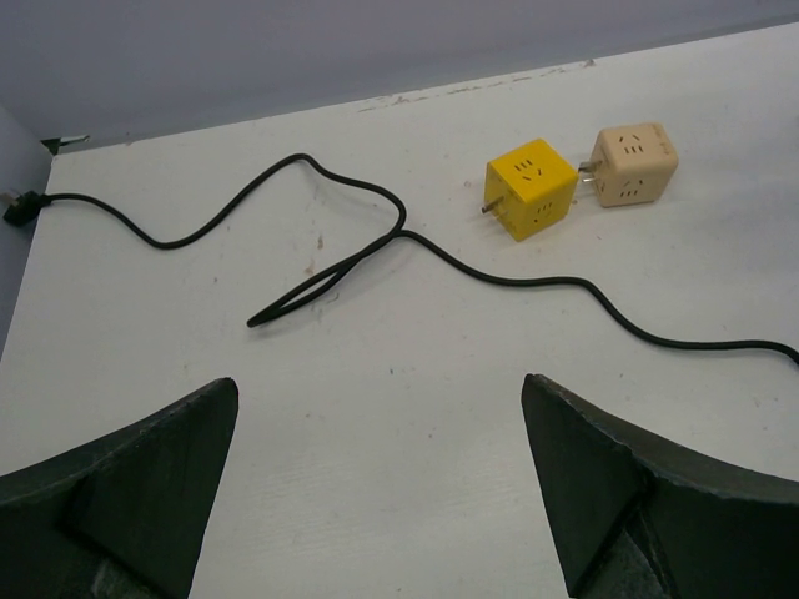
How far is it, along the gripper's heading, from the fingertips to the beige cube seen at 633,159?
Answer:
Something like 300 mm.
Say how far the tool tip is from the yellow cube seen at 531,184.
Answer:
roughly 324 mm
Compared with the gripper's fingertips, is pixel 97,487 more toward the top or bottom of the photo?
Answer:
Pixel 97,487 is nearer the bottom of the photo than the gripper's fingertips.
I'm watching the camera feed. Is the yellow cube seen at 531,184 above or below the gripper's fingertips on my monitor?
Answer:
The yellow cube seen at 531,184 appears above the gripper's fingertips in the shot.
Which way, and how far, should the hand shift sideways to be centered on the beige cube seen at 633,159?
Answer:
211 mm to the right to line up with the beige cube seen at 633,159.
